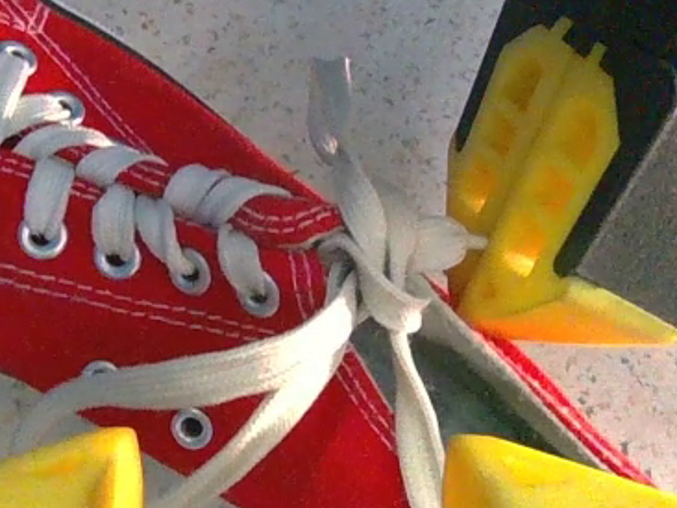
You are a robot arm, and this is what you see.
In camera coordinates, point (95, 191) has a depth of 14.3 cm.
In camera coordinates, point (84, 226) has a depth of 14.1 cm.
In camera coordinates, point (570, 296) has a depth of 12.8 cm.
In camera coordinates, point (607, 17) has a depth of 12.4 cm.
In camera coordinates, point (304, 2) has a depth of 24.1 cm.
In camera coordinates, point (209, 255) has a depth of 13.6 cm.
